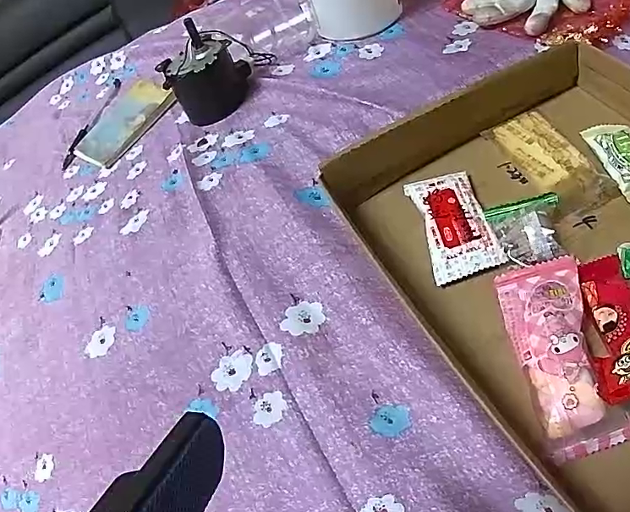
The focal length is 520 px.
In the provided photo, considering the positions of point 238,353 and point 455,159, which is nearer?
point 238,353

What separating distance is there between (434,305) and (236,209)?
160 mm

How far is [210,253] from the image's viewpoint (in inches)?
13.24

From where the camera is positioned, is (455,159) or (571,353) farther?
(455,159)

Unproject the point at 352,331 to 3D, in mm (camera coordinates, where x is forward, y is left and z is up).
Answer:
(269, -19, -39)

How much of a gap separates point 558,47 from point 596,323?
20.1cm

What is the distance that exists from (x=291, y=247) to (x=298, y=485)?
141mm

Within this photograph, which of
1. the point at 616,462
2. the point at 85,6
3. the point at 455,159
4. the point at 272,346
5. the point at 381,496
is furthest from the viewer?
the point at 85,6

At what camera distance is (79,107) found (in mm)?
573

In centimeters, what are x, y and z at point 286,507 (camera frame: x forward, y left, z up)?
(22.7, 1.8, -11.8)

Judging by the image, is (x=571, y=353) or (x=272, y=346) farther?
(x=272, y=346)

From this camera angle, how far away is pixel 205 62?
16.17 inches

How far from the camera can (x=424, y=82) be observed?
372mm

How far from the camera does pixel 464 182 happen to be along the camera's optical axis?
292mm

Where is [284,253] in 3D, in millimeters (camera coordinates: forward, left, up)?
(318, 19, 2)

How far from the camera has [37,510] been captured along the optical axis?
26.9 cm

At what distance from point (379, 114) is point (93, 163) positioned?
28.9 cm

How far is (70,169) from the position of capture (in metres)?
0.496

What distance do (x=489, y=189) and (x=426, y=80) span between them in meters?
0.125

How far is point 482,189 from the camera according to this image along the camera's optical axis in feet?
0.967

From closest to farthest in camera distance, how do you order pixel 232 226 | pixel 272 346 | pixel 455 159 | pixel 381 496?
pixel 381 496 < pixel 272 346 < pixel 455 159 < pixel 232 226

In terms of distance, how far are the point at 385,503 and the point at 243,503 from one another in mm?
72

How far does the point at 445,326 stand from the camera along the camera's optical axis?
25.1 cm
